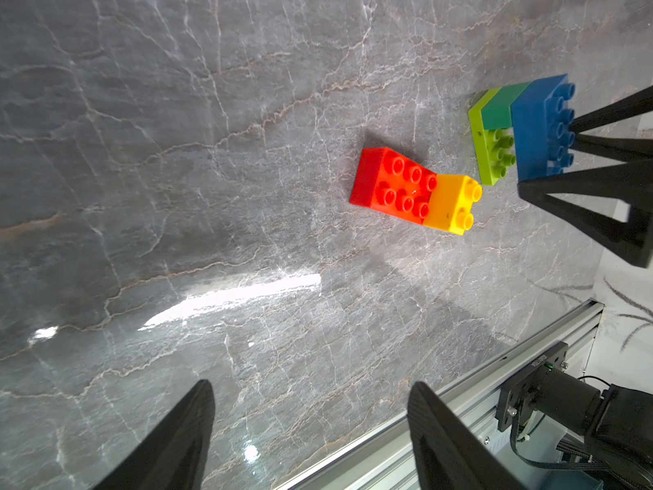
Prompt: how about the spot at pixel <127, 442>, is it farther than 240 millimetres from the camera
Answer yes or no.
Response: no

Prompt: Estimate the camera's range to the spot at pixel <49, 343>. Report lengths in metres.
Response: 0.097 metres

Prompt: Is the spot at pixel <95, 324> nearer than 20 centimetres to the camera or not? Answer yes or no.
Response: yes

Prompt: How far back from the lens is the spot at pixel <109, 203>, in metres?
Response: 0.098 metres

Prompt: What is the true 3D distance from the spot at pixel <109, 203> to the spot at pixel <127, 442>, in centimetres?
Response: 10.5 centimetres

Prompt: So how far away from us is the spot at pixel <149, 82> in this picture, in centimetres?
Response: 9.7 centimetres

